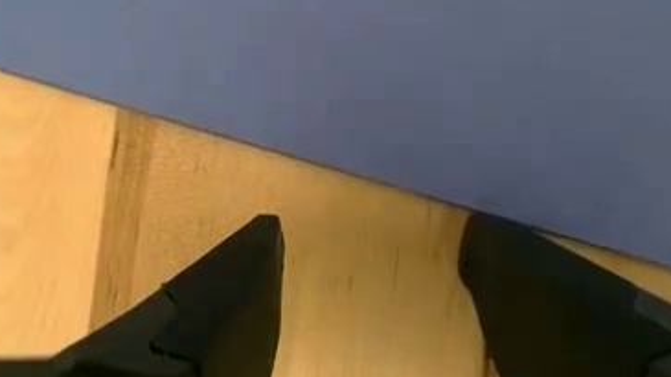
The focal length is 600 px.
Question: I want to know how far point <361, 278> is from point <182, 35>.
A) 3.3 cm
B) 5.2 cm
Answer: B

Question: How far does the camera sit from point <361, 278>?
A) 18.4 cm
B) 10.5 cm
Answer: B

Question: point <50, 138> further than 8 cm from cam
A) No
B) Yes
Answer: B

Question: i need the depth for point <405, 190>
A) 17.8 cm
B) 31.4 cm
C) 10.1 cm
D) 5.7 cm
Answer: C

